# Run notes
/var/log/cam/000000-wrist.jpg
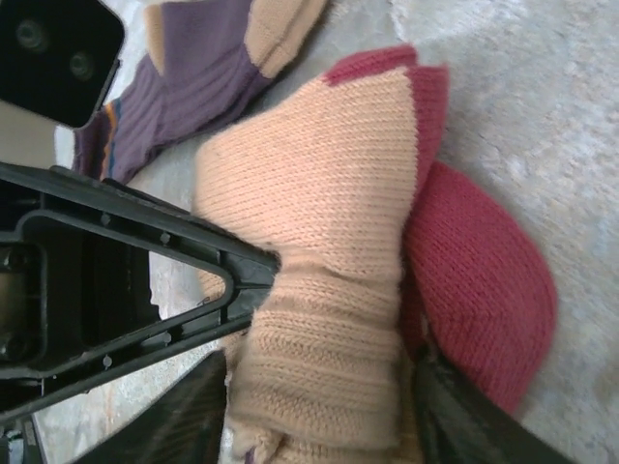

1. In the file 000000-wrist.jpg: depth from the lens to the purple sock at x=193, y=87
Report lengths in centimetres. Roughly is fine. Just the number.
22
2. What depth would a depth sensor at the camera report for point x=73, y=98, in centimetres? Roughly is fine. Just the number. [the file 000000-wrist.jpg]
13
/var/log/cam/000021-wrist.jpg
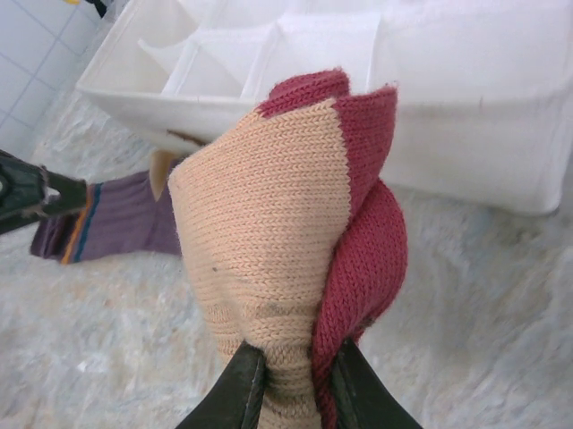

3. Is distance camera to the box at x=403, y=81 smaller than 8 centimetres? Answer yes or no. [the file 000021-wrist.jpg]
No.
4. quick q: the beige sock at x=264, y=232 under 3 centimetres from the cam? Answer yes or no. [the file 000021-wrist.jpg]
No.
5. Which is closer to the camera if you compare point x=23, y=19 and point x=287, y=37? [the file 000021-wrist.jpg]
point x=287, y=37
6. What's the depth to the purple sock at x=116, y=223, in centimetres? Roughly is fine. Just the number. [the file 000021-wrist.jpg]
35
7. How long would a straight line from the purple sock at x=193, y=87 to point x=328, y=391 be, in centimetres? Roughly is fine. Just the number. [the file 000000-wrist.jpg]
20
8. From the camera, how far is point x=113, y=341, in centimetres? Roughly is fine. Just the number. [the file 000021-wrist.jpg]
30
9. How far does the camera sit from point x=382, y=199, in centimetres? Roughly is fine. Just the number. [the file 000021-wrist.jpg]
8
